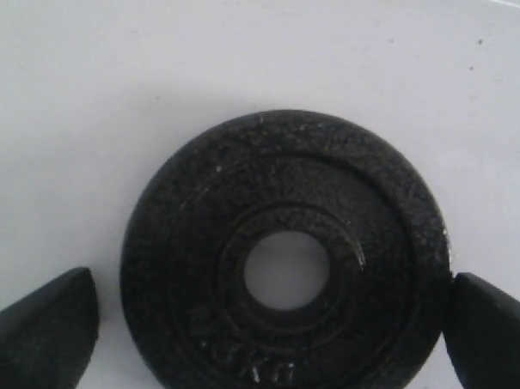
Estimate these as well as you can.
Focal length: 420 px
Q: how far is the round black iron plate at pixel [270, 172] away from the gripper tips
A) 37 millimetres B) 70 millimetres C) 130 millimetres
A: A
